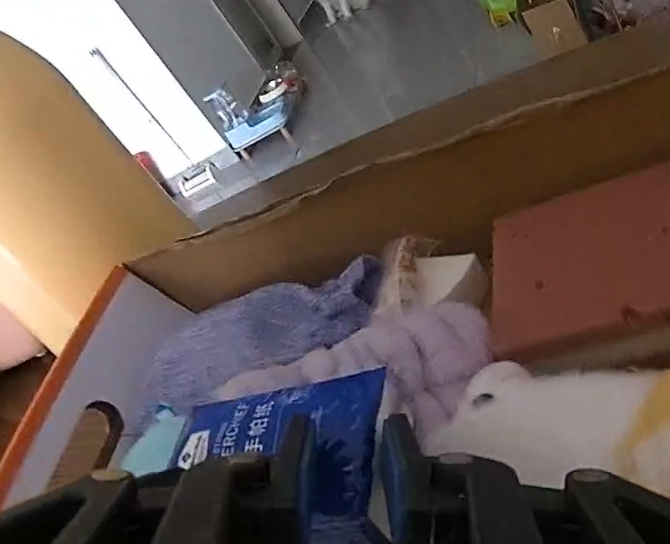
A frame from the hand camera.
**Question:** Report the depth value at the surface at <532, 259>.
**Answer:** 0.22 meters

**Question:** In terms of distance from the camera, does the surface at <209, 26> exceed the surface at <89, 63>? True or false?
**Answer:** true

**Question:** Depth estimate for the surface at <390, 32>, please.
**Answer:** 3.22 meters

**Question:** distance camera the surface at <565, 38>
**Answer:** 1.74 meters

